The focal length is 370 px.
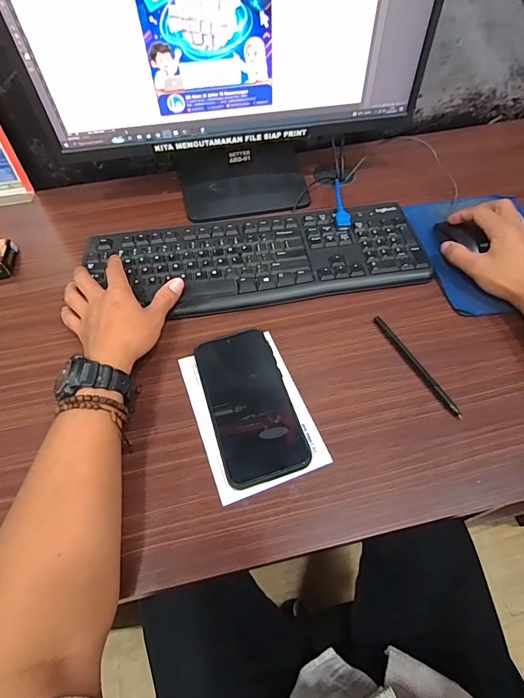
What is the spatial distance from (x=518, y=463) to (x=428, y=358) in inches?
5.03

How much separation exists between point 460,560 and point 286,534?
37.5cm

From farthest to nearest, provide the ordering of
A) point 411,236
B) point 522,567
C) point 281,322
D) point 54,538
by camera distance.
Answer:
point 522,567 → point 411,236 → point 281,322 → point 54,538

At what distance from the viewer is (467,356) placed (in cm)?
41.2

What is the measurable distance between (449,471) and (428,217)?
0.367 m

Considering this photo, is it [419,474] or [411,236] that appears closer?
[419,474]

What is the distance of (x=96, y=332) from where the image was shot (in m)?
0.375

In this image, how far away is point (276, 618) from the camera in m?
0.576

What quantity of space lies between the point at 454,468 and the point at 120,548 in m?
0.299

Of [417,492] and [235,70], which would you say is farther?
[235,70]

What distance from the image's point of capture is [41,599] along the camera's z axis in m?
0.240

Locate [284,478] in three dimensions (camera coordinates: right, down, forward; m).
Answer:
(0.021, 0.117, 0.339)

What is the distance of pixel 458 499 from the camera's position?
0.331 meters

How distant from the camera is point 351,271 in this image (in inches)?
18.31

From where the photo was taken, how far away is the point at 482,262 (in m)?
0.428

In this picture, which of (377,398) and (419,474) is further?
(377,398)

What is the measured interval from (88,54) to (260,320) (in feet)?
1.202

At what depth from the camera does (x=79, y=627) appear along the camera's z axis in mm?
250

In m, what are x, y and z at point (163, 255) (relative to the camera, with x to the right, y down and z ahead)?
(-0.127, -0.122, 0.486)

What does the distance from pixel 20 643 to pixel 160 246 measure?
414 millimetres

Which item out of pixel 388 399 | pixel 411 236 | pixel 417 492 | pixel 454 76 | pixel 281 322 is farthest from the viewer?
pixel 454 76

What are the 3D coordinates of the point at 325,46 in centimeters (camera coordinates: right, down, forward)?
(7.8, -37.5, 46.4)

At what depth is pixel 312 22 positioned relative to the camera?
442 mm
